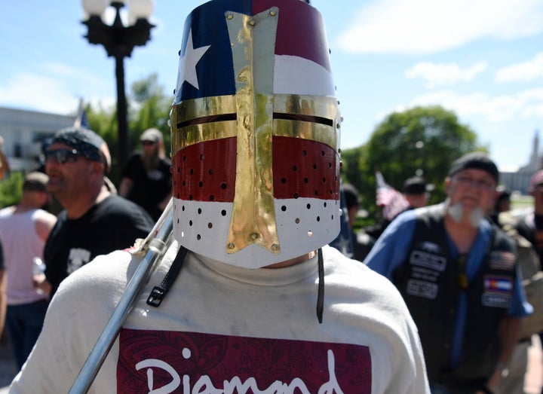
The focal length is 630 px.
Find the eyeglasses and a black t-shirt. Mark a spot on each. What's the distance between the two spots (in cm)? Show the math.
Eyeglasses: at (62, 155), depth ≈ 277.7 cm
Black t-shirt: at (93, 236), depth ≈ 263.2 cm
Difference across the image ≈ 39.0 cm
Depth difference = 277.7 - 263.2 = 14.5 cm
Straight-line distance = √(difference across the image² + depth difference²) = √(39.0² + 14.5²) = 41.6 cm
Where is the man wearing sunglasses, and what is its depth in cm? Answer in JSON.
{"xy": [84, 206], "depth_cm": 274.9}
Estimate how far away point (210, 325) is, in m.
1.709
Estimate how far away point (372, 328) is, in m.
1.786
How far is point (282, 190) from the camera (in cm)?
172.3
